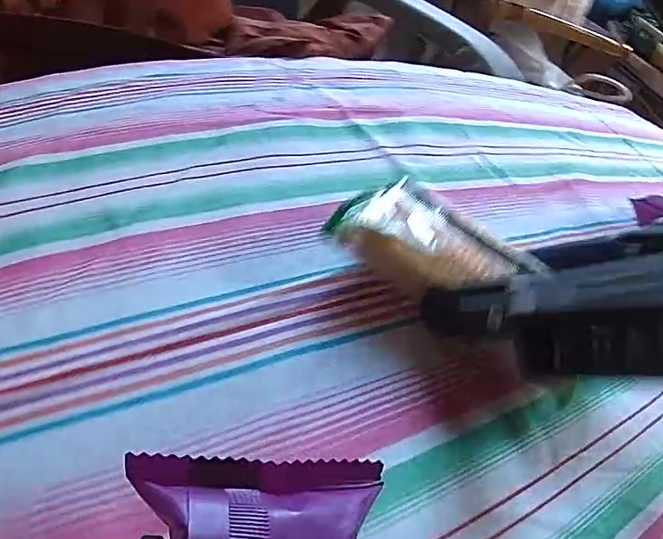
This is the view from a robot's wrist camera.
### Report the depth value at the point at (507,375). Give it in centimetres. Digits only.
19.1

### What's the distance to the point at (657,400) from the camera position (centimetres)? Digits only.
21.0

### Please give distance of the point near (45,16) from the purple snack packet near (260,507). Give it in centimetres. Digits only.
41.7

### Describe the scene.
A black gripper reaches in from the right over a surface covered with a multicoloured striped cloth, where there is a blurry, shiny packet with a green end. A purple packet with a zigzag edge is in the foreground, and a bit of something purple shows at the right edge. Reddish-brown fabric and assorted clutter are in the background.

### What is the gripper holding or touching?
It appears to be holding a shiny, clear and tan packet with a green end.

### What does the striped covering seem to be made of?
Fabric

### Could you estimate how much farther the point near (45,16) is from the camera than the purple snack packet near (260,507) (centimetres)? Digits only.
26.3

